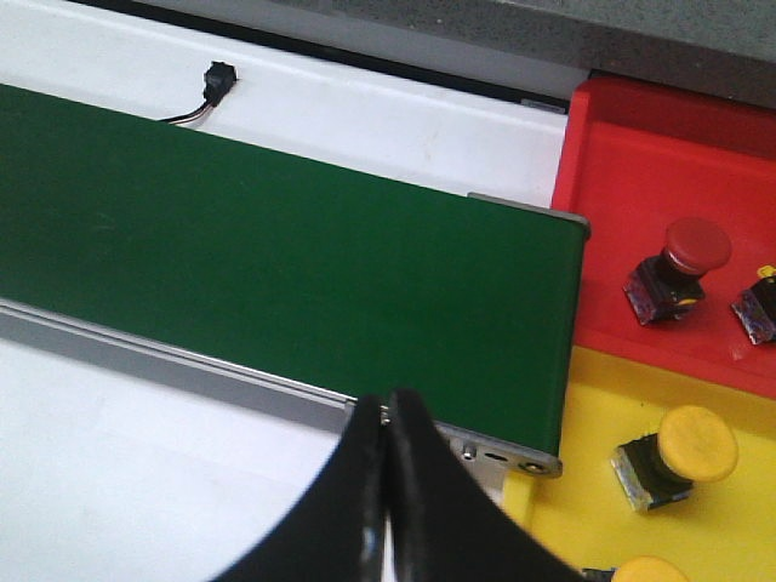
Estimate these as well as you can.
Of right or left, which half of the picture contains the yellow-capped button @ [696, 441]?
=> right
Suppose a fan blew on the yellow-capped button @ [696, 441] from the side that faces the centre of the picture. Which way would it get pushed, left or right?
=> right
Working up from the photo's lower edge, would the yellow-capped button @ [696, 441] be met later than the red-capped button @ [699, 247]?
=> no
Which vertical edge of the picture, left or right, is furthest from the red-capped button @ [699, 247]?
=> left
